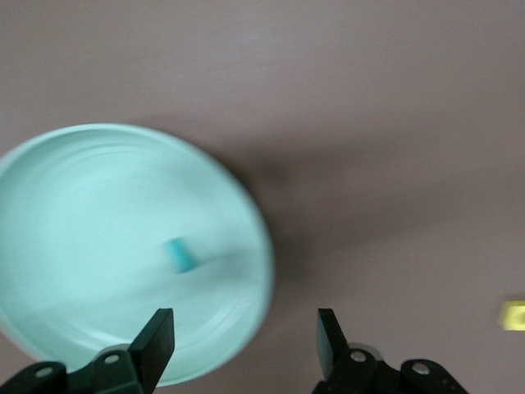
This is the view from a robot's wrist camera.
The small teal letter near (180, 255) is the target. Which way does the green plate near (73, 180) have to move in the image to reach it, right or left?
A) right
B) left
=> A)
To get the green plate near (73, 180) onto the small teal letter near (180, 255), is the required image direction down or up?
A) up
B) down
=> B)
